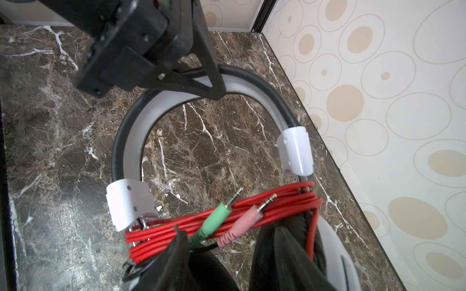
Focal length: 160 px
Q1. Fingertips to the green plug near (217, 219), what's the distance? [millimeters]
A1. approximately 18 mm

